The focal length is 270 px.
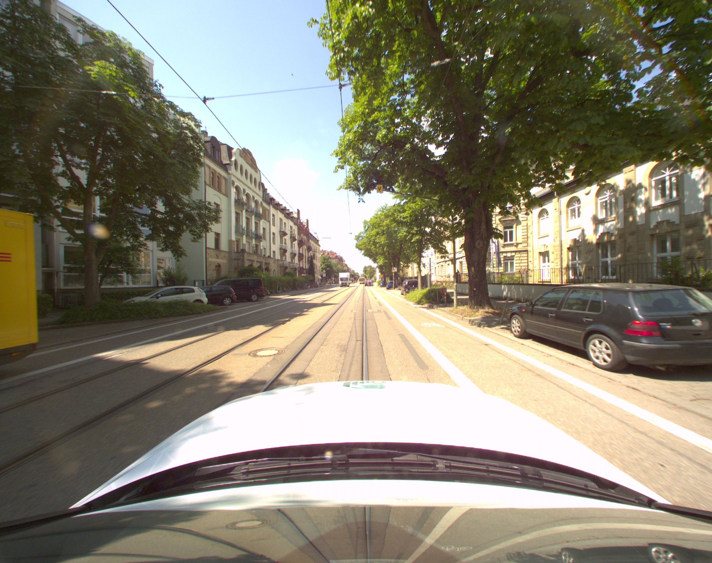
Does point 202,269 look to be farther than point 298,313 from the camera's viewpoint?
Yes

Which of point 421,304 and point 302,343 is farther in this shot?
point 421,304

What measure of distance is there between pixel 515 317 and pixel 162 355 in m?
8.55

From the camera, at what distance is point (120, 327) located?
33.1 ft

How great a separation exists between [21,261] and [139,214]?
35.9 ft

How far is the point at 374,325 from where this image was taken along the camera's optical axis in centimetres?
920

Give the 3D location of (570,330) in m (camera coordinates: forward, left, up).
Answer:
(5.23, -4.11, -0.97)

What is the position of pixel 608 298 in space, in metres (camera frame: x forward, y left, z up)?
(4.68, -4.34, -0.33)

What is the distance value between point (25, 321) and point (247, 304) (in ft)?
50.5

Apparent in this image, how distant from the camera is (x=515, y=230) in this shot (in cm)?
3205

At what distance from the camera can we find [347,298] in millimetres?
22935

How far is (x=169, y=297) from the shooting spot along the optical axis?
49.3 ft

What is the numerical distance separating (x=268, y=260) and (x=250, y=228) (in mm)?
5629

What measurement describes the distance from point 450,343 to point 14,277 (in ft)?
27.7

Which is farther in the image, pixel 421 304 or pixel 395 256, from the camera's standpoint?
pixel 395 256

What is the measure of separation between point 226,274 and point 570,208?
31976 millimetres

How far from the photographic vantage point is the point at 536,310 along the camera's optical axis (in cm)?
636

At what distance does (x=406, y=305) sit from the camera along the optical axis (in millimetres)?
16974

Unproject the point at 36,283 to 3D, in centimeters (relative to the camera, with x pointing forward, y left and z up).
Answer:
(476, 580, -7)

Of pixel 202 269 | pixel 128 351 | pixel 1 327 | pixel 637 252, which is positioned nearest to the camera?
pixel 1 327

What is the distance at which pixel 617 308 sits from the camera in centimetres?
447

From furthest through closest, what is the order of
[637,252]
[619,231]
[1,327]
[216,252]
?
[216,252], [619,231], [637,252], [1,327]

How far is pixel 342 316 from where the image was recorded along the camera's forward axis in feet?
38.6
